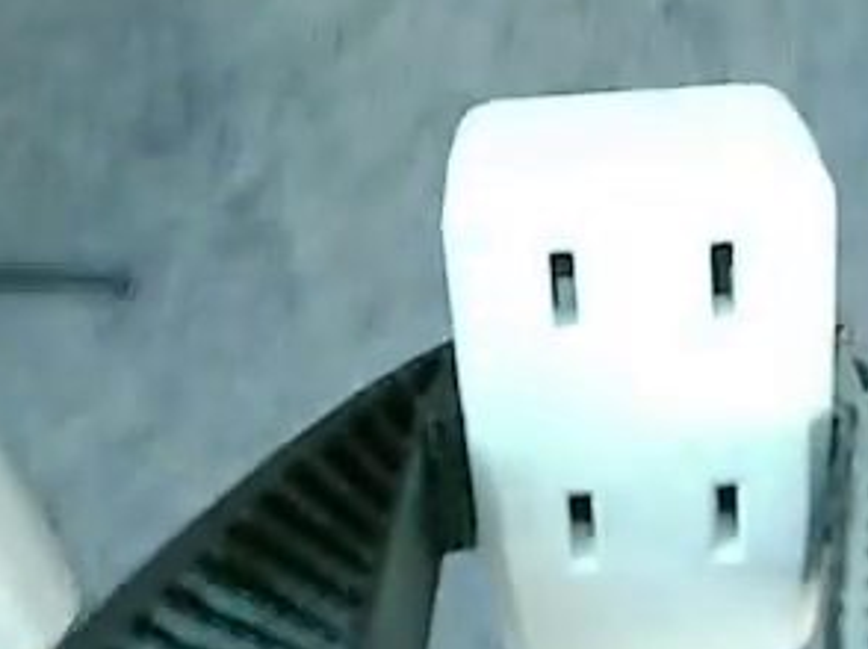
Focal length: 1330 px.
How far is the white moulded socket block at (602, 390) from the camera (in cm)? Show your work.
True size: about 3.2 cm
Endpoints: (462, 390), (831, 390)
Apparent size = 831 - 462 = 369 px
Distance from the camera = focal length * true size / apparent size = 1330 * 3.2 / 369 = 11.5 cm
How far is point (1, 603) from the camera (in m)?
0.279
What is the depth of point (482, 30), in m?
0.235
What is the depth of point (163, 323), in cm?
25.8
